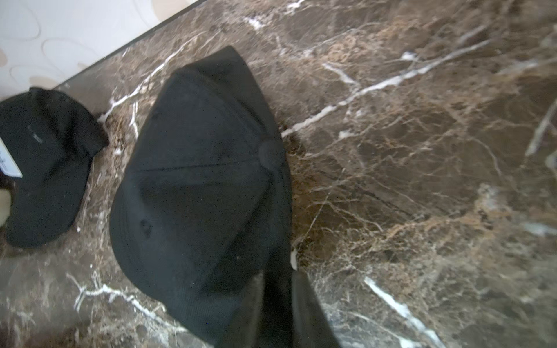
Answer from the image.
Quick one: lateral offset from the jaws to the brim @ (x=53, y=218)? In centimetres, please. 30.9 cm to the left.
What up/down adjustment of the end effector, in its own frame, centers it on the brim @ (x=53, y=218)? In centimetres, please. 8.2 cm down.
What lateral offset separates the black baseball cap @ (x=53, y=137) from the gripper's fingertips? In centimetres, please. 28.3 cm to the left.
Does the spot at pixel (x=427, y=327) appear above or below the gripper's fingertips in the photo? Below.
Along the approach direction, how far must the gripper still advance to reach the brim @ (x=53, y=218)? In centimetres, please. 14.7 cm.
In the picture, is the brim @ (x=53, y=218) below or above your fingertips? Above.
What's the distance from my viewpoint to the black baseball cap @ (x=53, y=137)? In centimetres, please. 24.3 cm.
